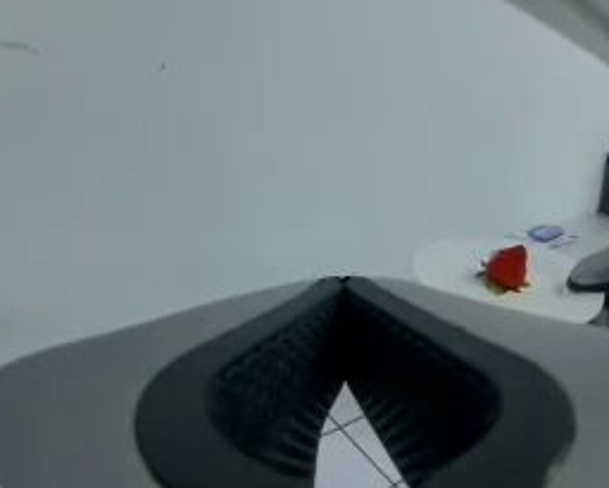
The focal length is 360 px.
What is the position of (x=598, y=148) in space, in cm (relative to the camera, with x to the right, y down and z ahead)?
(98.2, -24.7, 94.8)

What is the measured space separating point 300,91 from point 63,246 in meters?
0.371

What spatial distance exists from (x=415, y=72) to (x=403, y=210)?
0.248m

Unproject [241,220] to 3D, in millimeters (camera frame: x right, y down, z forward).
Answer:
(-87, -31, 509)

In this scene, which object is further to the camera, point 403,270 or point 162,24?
point 403,270

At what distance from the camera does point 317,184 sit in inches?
21.17

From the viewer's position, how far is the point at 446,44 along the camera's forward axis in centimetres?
54.0

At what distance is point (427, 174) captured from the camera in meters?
0.631

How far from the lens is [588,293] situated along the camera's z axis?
240 mm

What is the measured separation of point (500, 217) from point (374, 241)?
14.67 inches

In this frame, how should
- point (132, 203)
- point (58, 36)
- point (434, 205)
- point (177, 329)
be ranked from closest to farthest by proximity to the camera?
1. point (177, 329)
2. point (58, 36)
3. point (132, 203)
4. point (434, 205)

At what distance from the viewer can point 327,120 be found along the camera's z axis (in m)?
0.504

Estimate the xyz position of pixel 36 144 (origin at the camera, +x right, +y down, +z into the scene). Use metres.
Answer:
(-0.313, -0.091, 0.365)

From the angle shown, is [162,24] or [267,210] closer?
[162,24]

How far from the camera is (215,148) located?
1.489 feet

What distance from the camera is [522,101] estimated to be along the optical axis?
68.6 cm

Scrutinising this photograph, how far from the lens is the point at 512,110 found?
2.236 feet

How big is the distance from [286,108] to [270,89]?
0.036 m

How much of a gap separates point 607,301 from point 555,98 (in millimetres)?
780

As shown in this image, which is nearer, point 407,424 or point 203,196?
point 407,424

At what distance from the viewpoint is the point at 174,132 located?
1.394 feet

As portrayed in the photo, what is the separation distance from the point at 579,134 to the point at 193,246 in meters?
1.071

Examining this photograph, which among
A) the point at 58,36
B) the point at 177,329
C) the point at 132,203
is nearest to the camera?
the point at 177,329
